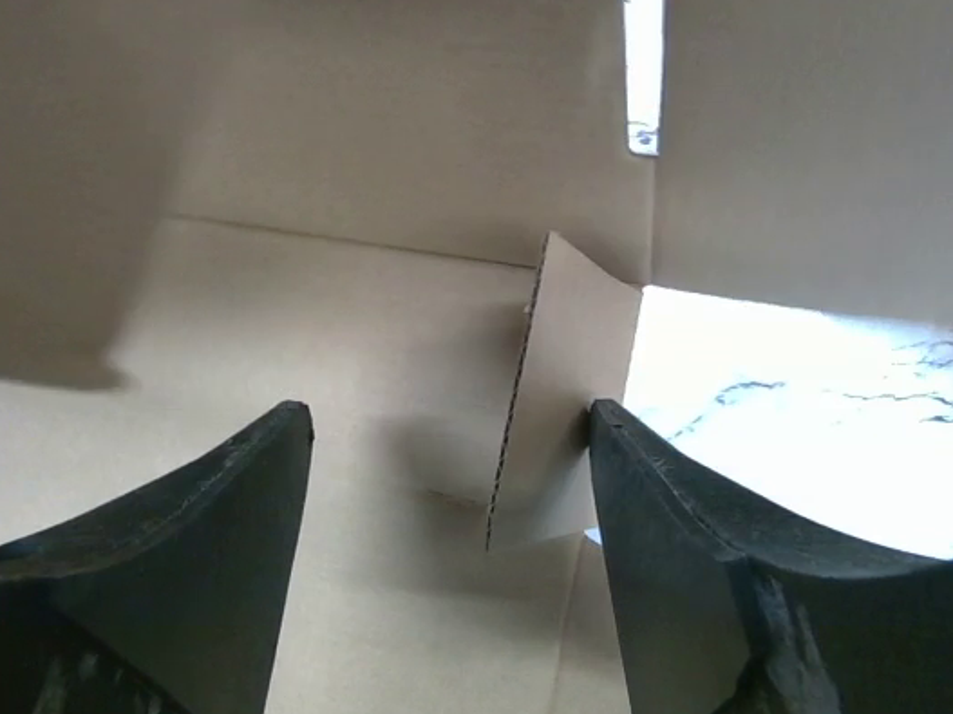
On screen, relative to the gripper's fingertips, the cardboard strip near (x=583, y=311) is higher.
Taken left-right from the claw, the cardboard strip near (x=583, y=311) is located 0.033 metres to the right.
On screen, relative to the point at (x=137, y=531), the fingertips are higher.
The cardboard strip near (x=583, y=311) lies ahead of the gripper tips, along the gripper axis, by 0.038 metres.
